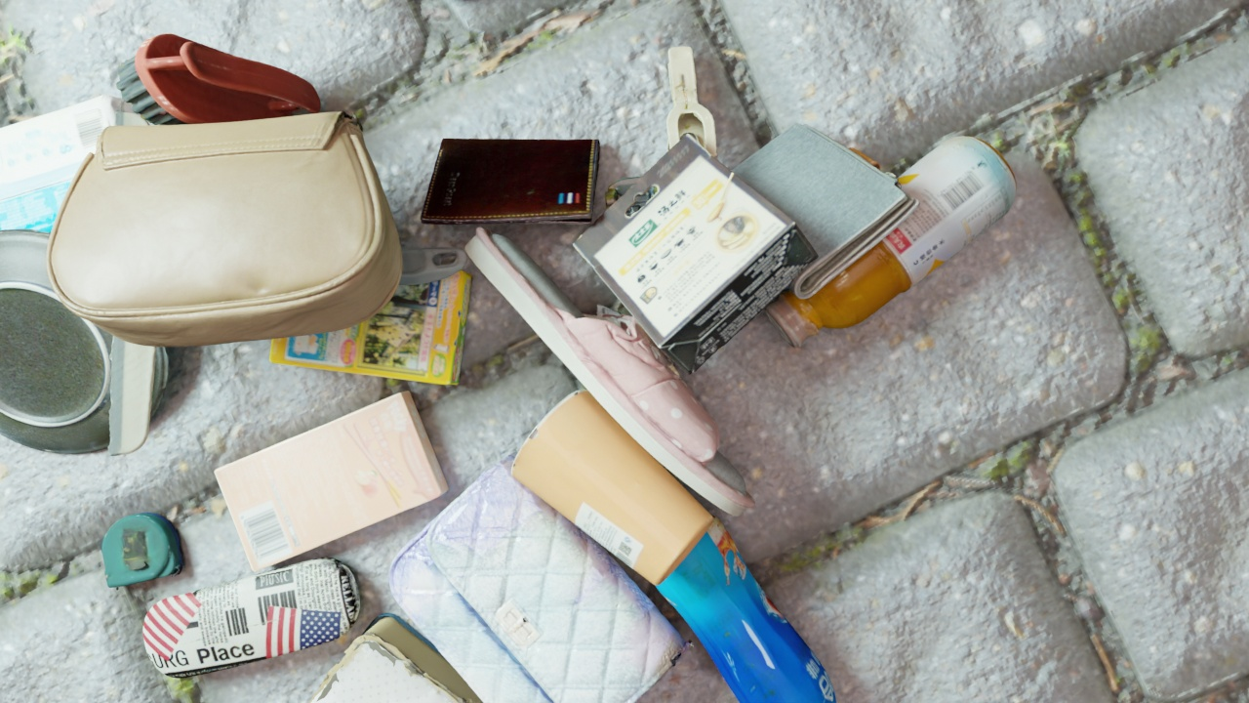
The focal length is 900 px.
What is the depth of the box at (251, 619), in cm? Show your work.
Edges: (144, 647), (358, 590)
Real size ~ 16.7 cm
Size in pixels = sqrt((358 - 144)**2 + (647 - 590)**2) = 221 px
Distance from the camera = focal length * real size / size in pixels = 900 * 16.7 / 221 = 68.0 cm
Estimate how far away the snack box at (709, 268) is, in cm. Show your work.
Edges: (627, 312), (759, 193)
Real size ~ 11.8 cm
Size in pixels = sqrt((759 - 627)**2 + (312 - 193)**2) = 178 px
Distance from the camera = focal length * real size / size in pixels = 900 * 11.8 / 178 = 59.7 cm
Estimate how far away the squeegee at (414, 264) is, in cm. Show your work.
Edges: (362, 141), (118, 438)
Real size ~ 27.6 cm
Size in pixels = sqrt((362 - 118)**2 + (438 - 141)**2) = 384 px
Distance from the camera = focal length * real size / size in pixels = 900 * 27.6 / 384 = 64.7 cm
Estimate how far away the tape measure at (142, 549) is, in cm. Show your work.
Edges: (102, 555), (180, 540)
Real size ~ 6.1 cm
Size in pixels = sqrt((180 - 102)**2 + (555 - 540)**2) = 79 px
Distance from the camera = focal length * real size / size in pixels = 900 * 6.1 / 79 = 69.5 cm
